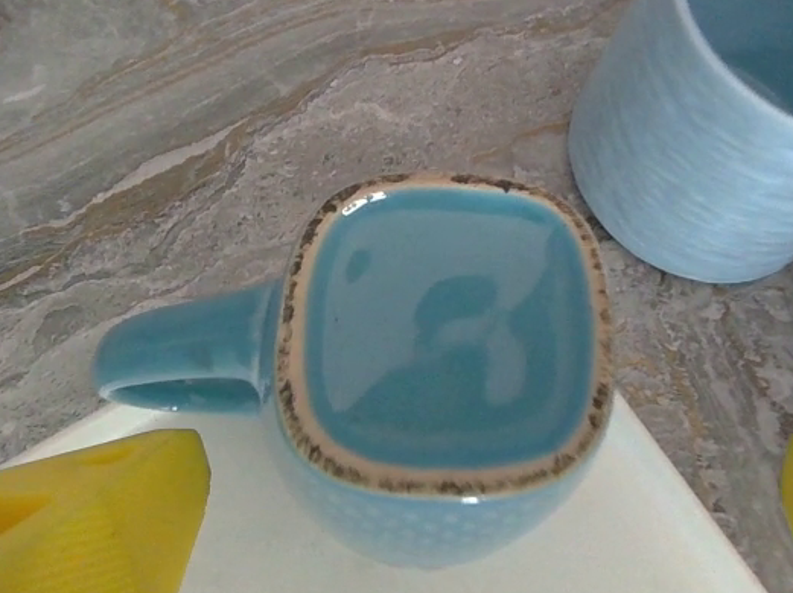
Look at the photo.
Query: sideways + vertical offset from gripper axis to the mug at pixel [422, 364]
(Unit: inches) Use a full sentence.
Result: Pointing the fingers straight at the mug at pixel [422, 364] calls for a shift of 0.4 in to the left and 0.7 in up.
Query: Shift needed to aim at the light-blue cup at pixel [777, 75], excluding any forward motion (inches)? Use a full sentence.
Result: Pointing the fingers straight at the light-blue cup at pixel [777, 75] calls for a shift of 4.0 in to the right and 1.3 in up.
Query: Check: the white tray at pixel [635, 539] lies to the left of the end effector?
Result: nope
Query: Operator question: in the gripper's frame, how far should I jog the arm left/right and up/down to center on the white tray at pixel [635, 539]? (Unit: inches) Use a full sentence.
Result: To center the white tray at pixel [635, 539] on the tool axis, the gripper moves 1.7 in to the right and 3.3 in down.
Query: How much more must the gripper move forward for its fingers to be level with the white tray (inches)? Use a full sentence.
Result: Only counting the approach direction, the white tray is forward of the fingertip plane by 2.0 in.
